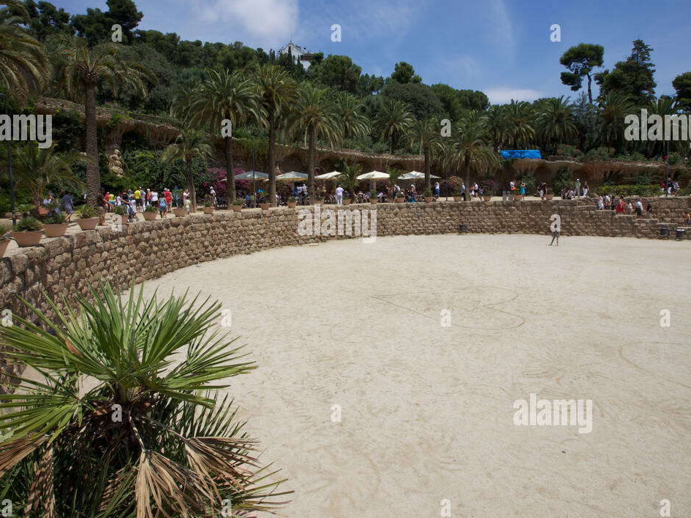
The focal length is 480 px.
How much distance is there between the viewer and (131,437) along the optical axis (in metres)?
3.46

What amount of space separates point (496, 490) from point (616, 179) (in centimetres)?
5499

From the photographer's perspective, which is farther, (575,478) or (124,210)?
(124,210)

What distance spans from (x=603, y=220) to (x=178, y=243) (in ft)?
94.9

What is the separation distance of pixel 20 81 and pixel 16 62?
0.89m

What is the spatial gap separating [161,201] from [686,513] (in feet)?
75.8

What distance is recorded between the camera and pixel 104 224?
50.4ft

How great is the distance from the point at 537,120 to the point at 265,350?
56557 mm

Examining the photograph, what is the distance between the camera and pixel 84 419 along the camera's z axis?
3.39 meters

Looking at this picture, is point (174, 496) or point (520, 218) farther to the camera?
point (520, 218)

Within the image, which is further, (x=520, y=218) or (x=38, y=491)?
(x=520, y=218)

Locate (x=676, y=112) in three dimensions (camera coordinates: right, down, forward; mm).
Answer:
(39176, -17345, 58073)

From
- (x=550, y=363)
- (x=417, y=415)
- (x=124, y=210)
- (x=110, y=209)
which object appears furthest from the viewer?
(x=110, y=209)

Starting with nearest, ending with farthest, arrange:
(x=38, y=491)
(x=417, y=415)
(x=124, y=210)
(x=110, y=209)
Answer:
(x=38, y=491) < (x=417, y=415) < (x=124, y=210) < (x=110, y=209)

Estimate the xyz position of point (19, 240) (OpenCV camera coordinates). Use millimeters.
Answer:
(-6457, -361, 9464)

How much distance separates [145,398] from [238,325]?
330 inches

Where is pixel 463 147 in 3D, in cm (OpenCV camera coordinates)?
(890, -837, 3658)

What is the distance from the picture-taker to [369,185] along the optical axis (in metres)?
46.2

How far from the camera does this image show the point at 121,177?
32.3m

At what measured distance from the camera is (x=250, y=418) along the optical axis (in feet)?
22.8

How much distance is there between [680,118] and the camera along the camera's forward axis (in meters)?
54.2

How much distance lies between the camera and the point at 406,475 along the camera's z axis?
569cm

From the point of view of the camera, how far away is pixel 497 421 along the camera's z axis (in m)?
7.00
